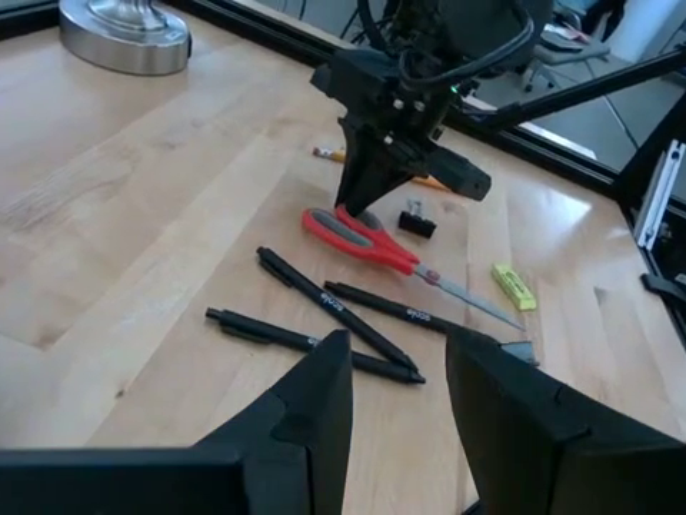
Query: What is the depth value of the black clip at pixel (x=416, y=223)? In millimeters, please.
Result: From the viewpoint of this photo, the black clip at pixel (x=416, y=223) is 431 millimeters away.
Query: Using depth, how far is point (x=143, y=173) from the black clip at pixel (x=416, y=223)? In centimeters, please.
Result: The distance separating point (x=143, y=173) and the black clip at pixel (x=416, y=223) is roughly 23.8 centimeters.
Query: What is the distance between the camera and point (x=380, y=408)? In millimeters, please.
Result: Point (x=380, y=408) sits 280 millimeters from the camera.
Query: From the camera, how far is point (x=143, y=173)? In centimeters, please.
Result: From where the picture was taken, point (x=143, y=173) is about 37.3 centimeters away.
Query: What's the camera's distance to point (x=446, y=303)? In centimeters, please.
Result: Point (x=446, y=303) sits 37.4 centimeters from the camera.
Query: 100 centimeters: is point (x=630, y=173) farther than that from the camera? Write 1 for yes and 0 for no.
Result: 0
